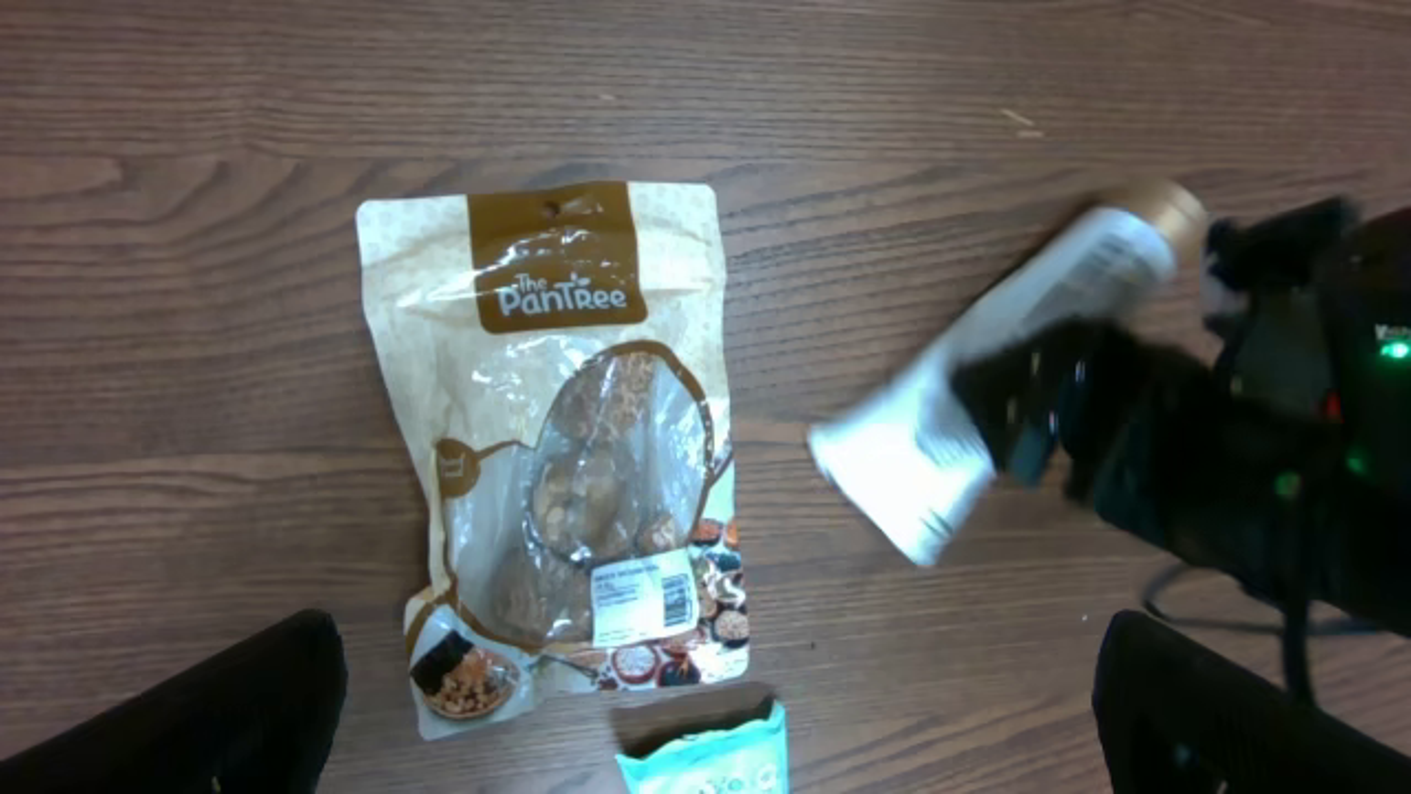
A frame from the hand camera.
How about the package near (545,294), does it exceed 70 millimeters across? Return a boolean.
true
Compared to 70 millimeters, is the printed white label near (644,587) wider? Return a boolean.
false
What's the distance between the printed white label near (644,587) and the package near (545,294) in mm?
Best guess: 133 millimeters.
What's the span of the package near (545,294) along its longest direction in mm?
About 217 millimeters.
